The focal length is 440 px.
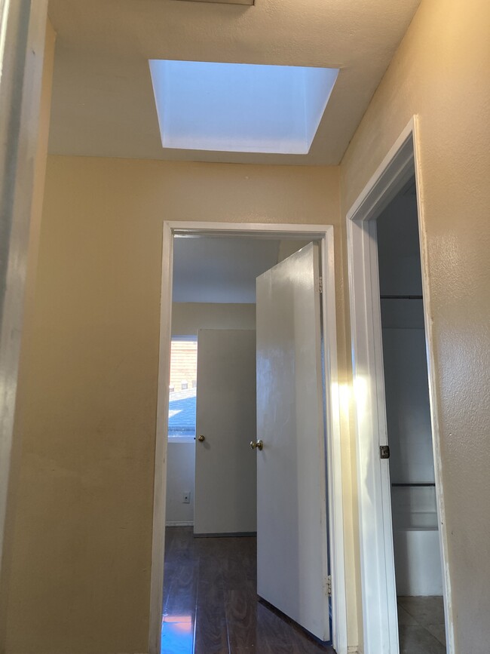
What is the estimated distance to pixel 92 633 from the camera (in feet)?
6.23

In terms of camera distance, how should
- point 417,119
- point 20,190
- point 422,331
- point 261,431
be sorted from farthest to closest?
point 422,331 → point 261,431 → point 417,119 → point 20,190

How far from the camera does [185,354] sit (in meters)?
5.02

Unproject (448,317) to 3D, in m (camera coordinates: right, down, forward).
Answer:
(0.56, -0.03, 1.21)

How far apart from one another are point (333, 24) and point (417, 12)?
0.88ft

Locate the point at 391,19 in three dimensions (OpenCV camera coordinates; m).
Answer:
(0.49, -1.02, 1.46)

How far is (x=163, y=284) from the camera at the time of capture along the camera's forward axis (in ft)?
7.16

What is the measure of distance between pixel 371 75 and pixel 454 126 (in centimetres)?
67

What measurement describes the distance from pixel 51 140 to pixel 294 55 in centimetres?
122

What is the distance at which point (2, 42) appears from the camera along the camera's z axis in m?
0.49

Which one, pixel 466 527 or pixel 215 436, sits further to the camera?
pixel 215 436

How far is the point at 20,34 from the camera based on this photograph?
0.51 metres

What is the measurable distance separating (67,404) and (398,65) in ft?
6.40

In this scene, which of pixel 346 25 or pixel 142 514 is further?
pixel 142 514

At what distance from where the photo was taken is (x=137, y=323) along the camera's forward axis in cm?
214

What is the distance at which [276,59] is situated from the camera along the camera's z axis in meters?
1.63

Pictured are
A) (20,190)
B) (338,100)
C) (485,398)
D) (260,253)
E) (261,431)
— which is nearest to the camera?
(20,190)

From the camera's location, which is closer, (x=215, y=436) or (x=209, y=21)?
(x=209, y=21)

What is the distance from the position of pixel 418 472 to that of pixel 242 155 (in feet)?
8.07

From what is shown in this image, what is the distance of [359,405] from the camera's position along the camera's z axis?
1994 millimetres

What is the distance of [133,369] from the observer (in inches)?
82.6

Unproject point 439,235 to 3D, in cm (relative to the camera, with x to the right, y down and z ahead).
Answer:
(57, -27, 128)

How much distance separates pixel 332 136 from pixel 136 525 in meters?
2.01
